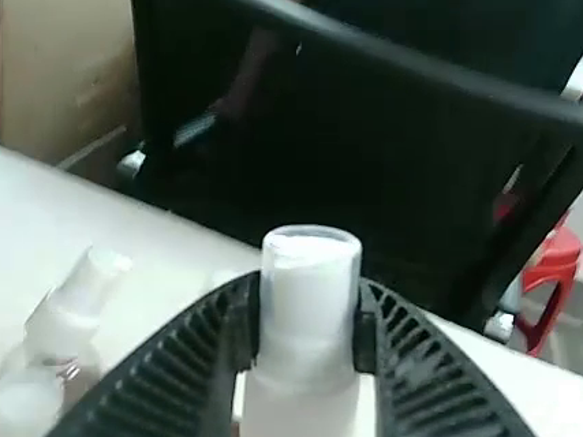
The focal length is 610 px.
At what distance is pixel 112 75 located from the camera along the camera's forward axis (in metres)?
1.418

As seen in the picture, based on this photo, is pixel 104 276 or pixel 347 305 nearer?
pixel 347 305

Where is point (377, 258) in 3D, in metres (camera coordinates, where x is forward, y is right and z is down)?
(0.691, 0.097, 0.046)

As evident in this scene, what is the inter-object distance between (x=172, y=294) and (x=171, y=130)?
0.921 ft

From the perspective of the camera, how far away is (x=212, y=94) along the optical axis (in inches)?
24.80

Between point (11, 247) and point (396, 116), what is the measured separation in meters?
0.328

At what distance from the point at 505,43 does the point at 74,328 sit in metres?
0.569

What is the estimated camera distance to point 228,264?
50.4cm

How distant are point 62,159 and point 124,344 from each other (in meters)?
1.065

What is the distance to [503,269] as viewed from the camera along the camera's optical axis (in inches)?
25.30

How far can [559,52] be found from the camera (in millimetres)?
655

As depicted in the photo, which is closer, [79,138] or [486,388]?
[486,388]

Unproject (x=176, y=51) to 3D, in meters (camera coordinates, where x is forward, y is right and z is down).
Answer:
(0.612, -0.112, -0.165)

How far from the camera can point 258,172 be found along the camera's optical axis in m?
0.673

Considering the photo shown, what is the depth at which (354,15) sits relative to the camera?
2.338 ft

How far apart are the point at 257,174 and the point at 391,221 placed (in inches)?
6.09

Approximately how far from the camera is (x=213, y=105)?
0.639 metres

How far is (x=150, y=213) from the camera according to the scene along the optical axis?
0.539 metres

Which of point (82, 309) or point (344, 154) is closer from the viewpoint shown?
point (82, 309)

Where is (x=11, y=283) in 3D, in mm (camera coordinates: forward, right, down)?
(430, -187, 43)

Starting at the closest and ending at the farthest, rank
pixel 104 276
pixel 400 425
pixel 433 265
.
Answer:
pixel 400 425
pixel 104 276
pixel 433 265

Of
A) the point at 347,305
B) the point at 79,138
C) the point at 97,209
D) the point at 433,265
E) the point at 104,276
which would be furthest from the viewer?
the point at 79,138

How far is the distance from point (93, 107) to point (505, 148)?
3.561ft
